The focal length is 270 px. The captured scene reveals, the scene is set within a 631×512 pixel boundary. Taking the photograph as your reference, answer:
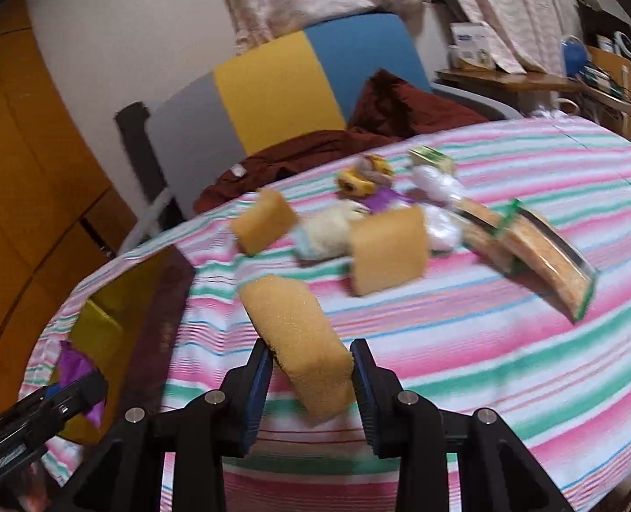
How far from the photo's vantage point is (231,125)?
89.1 cm

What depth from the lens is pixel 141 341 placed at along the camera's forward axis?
209 millimetres

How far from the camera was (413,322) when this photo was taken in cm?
19.1

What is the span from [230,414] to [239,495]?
13.2 centimetres

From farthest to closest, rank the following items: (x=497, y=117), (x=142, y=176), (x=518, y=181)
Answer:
(x=142, y=176)
(x=497, y=117)
(x=518, y=181)

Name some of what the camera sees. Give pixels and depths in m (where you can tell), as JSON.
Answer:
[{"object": "maroon cloth", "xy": [338, 151]}, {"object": "purple packet", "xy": [78, 371]}, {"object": "small green box", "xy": [433, 159], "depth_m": 0.316}, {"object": "striped tablecloth", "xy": [493, 341], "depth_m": 0.154}, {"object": "yellow box", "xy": [104, 327], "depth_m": 0.373}, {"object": "pale rolled cloth", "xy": [329, 229], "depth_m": 0.259}]

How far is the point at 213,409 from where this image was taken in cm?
6.6

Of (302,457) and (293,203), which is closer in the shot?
(302,457)

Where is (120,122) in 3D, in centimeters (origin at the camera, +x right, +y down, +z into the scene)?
(-90.8, -65.1, 91.4)

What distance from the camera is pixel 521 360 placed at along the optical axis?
5.24 inches

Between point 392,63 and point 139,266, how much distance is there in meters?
1.002

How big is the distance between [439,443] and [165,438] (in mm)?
76

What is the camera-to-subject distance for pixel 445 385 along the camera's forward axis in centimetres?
14.6

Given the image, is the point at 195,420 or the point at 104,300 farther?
the point at 104,300

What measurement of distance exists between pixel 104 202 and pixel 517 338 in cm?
164.5

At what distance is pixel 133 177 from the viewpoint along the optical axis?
1.220m

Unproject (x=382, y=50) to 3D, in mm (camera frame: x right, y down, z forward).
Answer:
(247, -758, 756)

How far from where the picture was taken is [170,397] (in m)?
0.209
